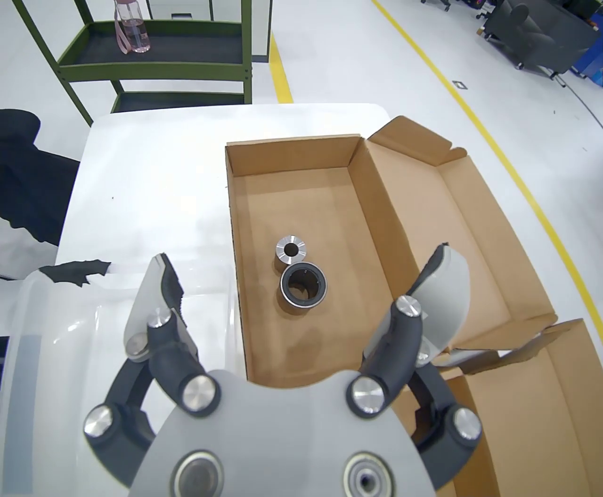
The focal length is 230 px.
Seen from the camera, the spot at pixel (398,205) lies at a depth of 302mm.
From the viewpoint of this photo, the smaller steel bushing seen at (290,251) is 286mm away.
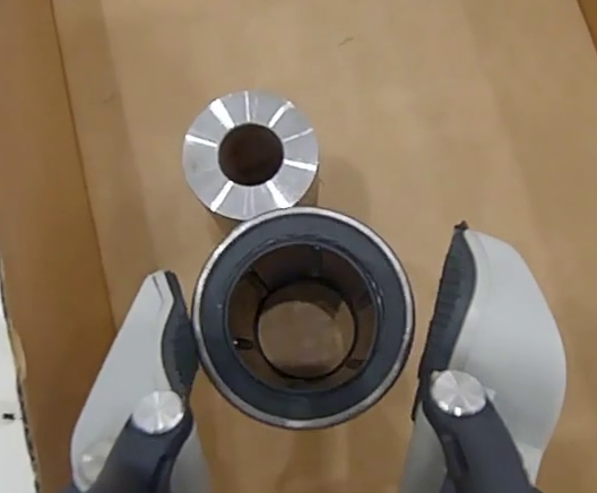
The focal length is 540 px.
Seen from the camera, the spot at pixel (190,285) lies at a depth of 193mm.
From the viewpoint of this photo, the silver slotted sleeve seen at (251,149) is 158mm away.
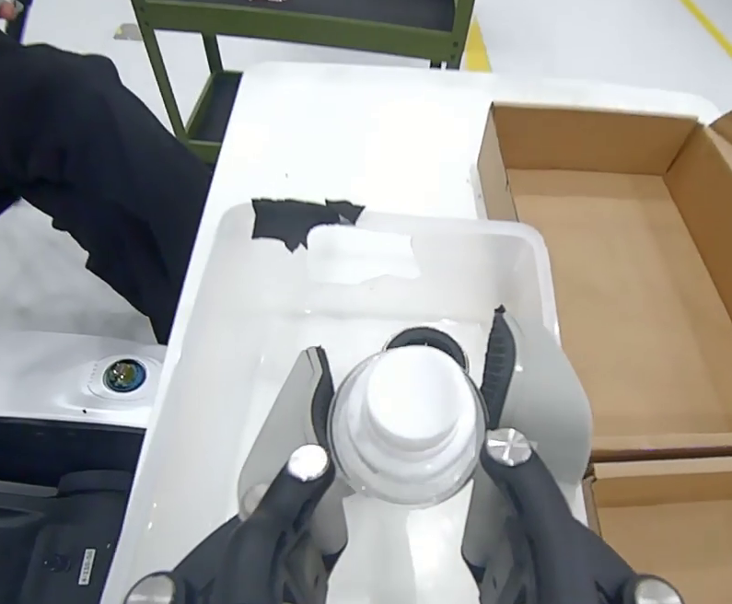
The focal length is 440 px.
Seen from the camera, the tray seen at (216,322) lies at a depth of 281mm.
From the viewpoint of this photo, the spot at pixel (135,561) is 186mm away.
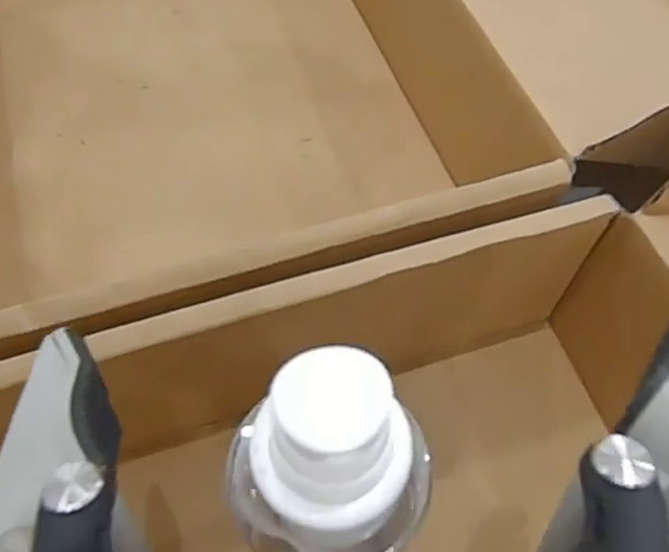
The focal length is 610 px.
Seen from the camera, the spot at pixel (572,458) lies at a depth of 203mm.
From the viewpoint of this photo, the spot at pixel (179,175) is 268mm away.
